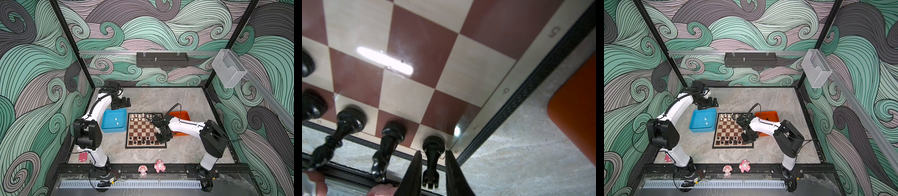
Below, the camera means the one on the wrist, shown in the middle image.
Compute the up-down displacement of the board located at (x=406, y=32) from the gripper's pointing axis in the end effector's frame. In m, please.
up by 0.09
How should I move, left or right, to get my gripper in line with the board located at (x=406, y=32)?
left
